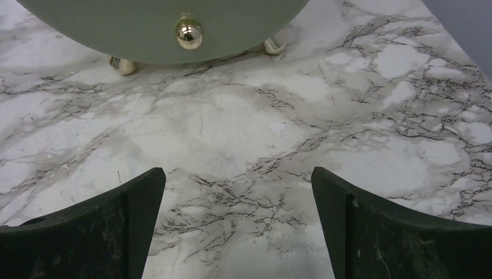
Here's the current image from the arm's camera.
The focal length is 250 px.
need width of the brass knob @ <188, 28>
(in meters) The brass knob @ <188, 28>: about 0.020 meters.
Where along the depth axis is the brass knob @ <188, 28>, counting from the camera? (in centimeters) Around 19.4 centimeters.
